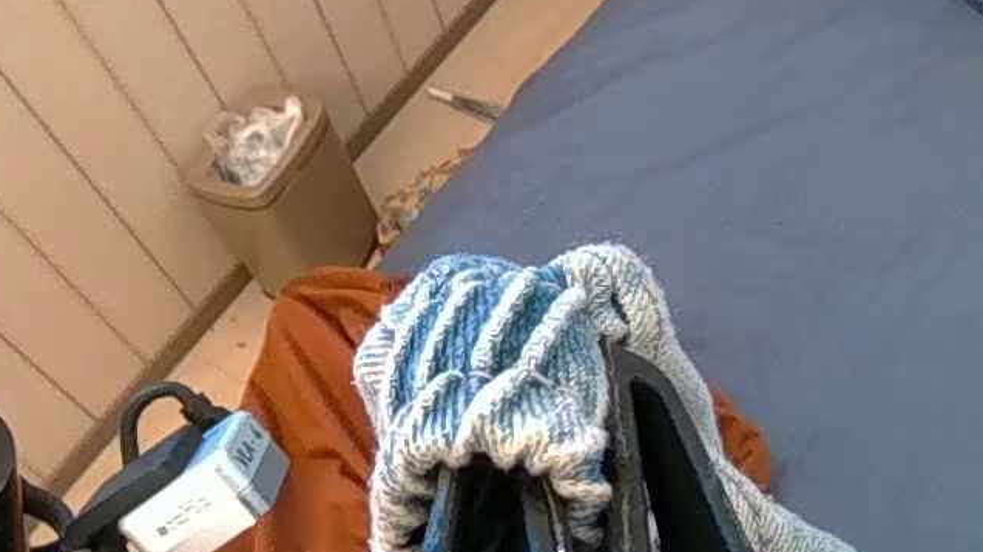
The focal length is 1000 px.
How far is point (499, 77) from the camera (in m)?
2.028
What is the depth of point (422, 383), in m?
0.120
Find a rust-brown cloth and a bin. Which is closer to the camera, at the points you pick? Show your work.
Rust-brown cloth: at (306, 541), depth ~ 79.1 cm
Bin: at (298, 218), depth ~ 166.1 cm
Comparison: 79.1 < 166.1
Answer: rust-brown cloth
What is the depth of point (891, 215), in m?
0.874
